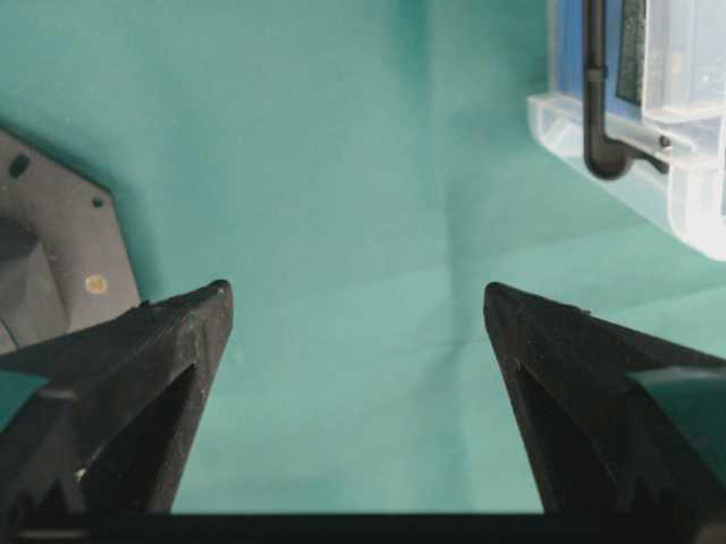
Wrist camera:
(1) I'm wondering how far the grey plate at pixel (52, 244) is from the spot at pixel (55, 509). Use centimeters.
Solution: 31.9 cm
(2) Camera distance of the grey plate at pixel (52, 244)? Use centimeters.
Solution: 38.3 cm
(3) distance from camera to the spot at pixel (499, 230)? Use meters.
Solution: 0.443 m
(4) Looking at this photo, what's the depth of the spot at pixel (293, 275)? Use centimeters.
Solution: 43.0 cm
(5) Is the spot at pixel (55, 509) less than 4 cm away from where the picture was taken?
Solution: Nope
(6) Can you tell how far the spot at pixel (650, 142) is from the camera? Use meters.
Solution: 0.284 m
